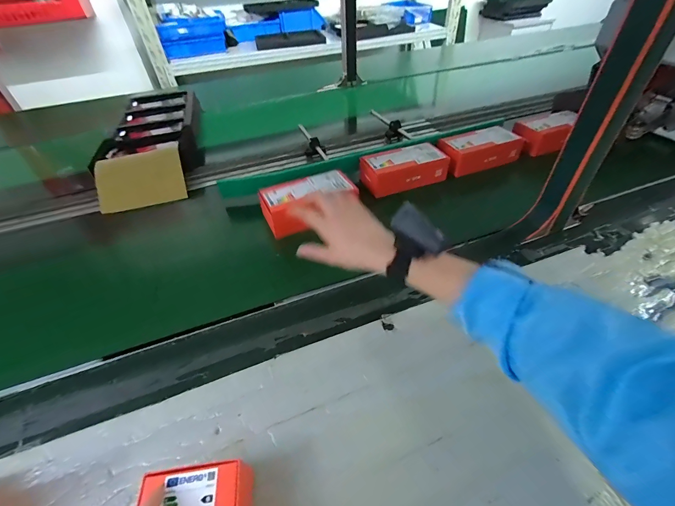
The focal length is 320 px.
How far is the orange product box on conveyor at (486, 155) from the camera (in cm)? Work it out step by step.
Endpoints: (449, 157), (523, 139)
True span ~ 18.5 cm
Span in the image = sqrt((523 - 449)**2 + (157 - 139)**2) = 76 px
Depth = focal length * true span / span in the image = 320 * 18.5 / 76 = 77.9 cm
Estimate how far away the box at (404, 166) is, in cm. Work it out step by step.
Endpoints: (360, 179), (449, 157)
True span ~ 20.8 cm
Span in the image = sqrt((449 - 360)**2 + (179 - 157)**2) = 92 px
Depth = focal length * true span / span in the image = 320 * 20.8 / 92 = 72.3 cm
